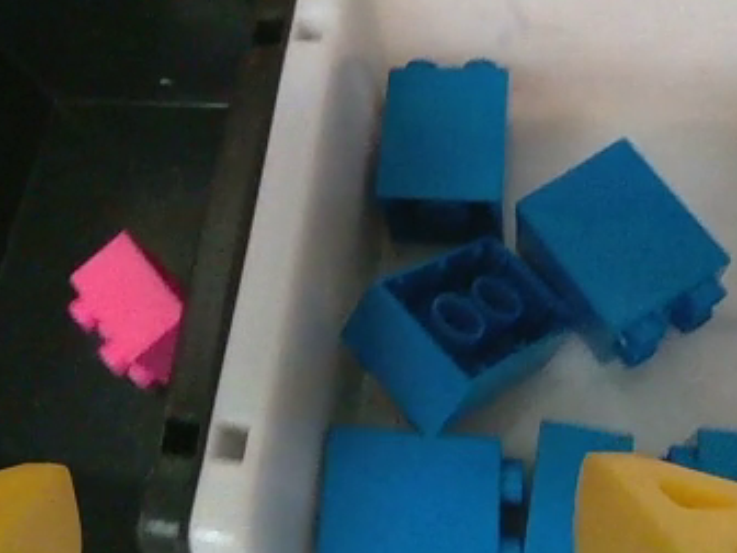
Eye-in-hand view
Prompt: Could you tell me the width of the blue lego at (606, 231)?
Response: 1.4 in

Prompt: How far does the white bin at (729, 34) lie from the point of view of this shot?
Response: I'd estimate 7.8 in.

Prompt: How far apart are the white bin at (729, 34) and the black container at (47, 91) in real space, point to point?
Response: ~8.0 in

